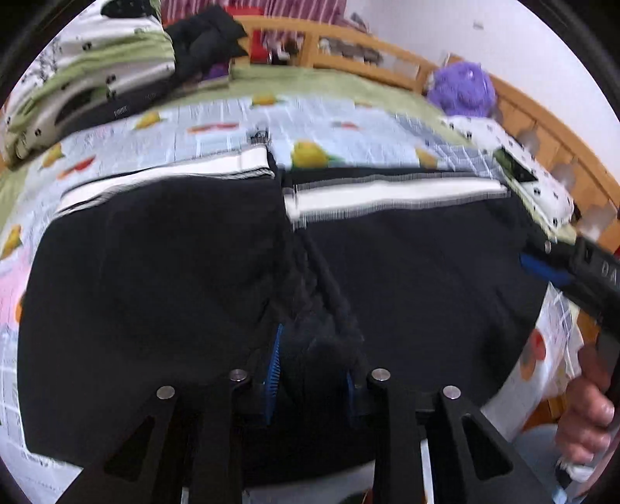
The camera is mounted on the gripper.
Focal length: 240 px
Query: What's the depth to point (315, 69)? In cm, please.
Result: I'd say 74.3 cm.
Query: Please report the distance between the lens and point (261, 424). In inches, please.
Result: Roughly 2.5 in from the viewpoint.
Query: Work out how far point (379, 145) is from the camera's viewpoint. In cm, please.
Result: I'd say 36.9 cm.
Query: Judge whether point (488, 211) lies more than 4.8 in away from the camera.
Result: yes
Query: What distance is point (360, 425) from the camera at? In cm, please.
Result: It's 6.6 cm away.
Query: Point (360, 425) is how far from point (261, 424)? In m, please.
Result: Close to 0.033 m.
